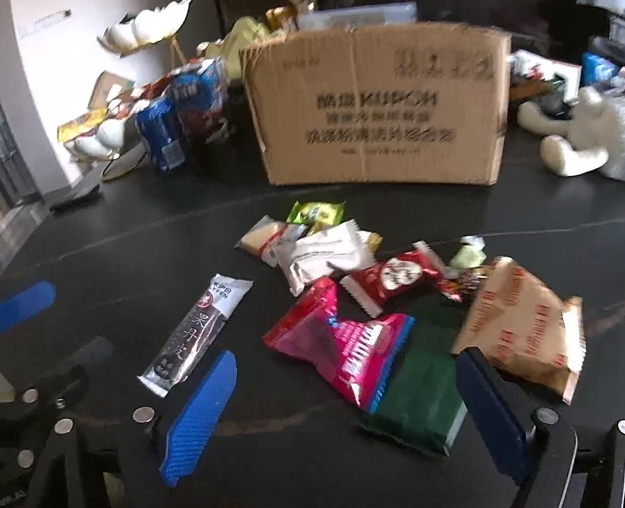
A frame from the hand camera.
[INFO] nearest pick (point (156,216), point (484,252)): point (484,252)
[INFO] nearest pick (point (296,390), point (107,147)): point (296,390)
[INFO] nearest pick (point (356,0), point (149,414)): point (149,414)
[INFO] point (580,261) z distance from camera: 7.4 in
